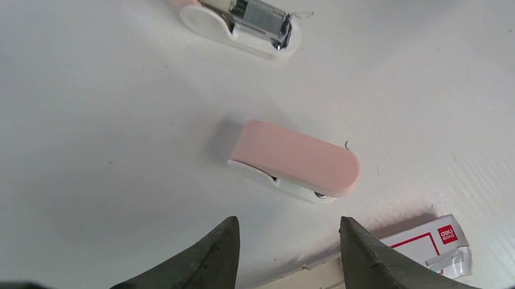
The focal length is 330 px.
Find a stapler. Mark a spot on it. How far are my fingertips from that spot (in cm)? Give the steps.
Where the fingertips would meet: pixel (289, 225), depth ≈ 14.9 cm
Stapler: pixel (302, 165), depth ≈ 15.7 cm
Forward = object depth - fingertip depth = 15.7 - 14.9 = 0.8 cm
Right of the fingertips ≈ 0.6 cm
Down from the fingertips ≈ -2.8 cm
Total distance = sqrt(forward^2 + right^2 + down^2) = sqrt(0.8^2 + 0.6^2 + (-2.8)^2) = 3.0 cm
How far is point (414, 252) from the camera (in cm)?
19.3
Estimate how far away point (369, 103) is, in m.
0.21
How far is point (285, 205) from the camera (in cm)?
19.3
